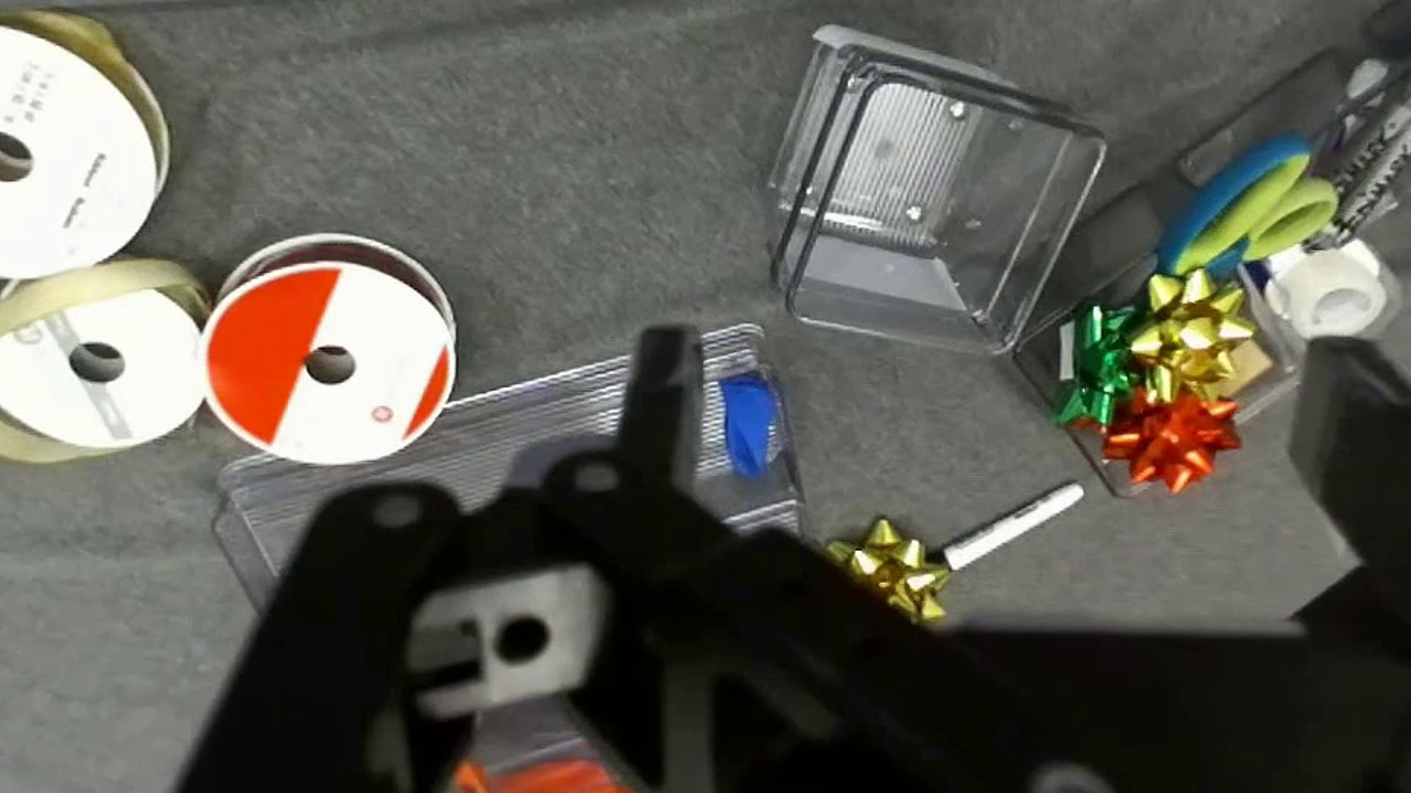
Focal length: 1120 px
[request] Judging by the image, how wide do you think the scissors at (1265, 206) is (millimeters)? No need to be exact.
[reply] 77 millimeters
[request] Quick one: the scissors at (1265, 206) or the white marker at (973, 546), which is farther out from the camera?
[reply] the white marker
